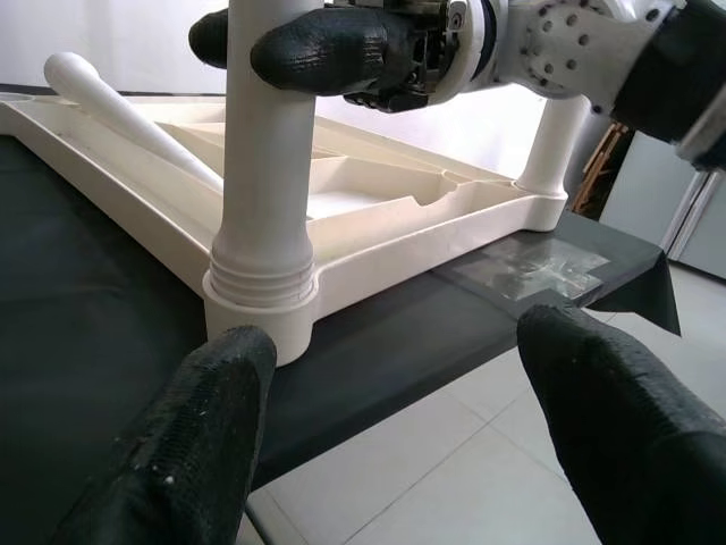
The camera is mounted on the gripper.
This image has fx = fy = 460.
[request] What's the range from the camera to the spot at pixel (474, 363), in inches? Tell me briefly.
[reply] Approximately 11.3 inches.
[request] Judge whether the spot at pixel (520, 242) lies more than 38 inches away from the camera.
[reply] no
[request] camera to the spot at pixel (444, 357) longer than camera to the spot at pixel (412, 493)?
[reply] no
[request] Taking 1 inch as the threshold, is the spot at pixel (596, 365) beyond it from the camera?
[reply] yes
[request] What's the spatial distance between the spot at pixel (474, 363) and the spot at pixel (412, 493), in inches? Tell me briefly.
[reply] It comes to 27.0 inches.
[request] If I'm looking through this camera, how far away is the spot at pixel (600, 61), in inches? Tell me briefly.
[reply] About 8.6 inches.
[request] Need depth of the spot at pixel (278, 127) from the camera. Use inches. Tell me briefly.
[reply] That's 7.0 inches.
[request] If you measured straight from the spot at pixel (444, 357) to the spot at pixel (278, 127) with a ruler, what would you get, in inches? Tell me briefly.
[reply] approx 6.5 inches
